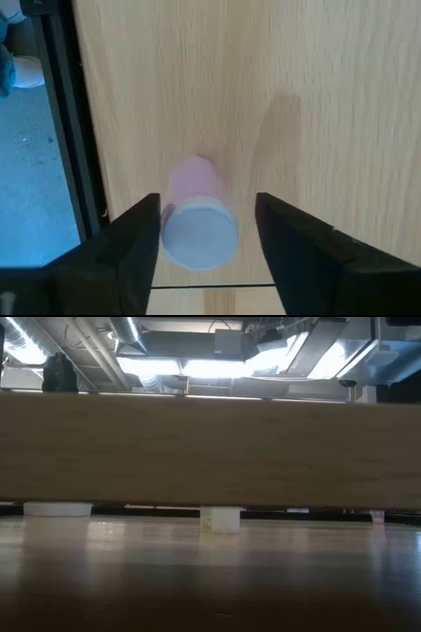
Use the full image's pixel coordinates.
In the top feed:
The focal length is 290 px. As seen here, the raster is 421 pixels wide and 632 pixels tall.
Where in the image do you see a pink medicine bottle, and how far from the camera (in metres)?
[197,214], 0.095 metres

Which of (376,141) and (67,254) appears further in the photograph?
(376,141)

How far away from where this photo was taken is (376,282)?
0.055m

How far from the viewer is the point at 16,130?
3.452 ft

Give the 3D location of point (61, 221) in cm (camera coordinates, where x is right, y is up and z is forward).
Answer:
(-65.8, -28.5, 119.5)

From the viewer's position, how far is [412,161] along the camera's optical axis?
150 mm

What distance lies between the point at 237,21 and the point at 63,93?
11.8 centimetres

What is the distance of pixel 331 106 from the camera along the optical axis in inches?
5.58

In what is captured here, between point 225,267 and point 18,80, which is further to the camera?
point 18,80

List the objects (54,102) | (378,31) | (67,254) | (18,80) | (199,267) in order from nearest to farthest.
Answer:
(67,254) → (199,267) → (378,31) → (54,102) → (18,80)

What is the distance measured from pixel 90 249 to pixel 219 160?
99 mm

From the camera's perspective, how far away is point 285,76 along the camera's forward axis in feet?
0.450

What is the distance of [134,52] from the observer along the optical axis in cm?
13.5

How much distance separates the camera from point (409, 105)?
0.141 metres

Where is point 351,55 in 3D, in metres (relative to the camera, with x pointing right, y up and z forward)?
(0.064, 0.047, 0.134)

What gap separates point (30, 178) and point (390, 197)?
1292 millimetres

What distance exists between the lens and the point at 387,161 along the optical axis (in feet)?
0.493

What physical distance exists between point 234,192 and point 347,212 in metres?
0.063
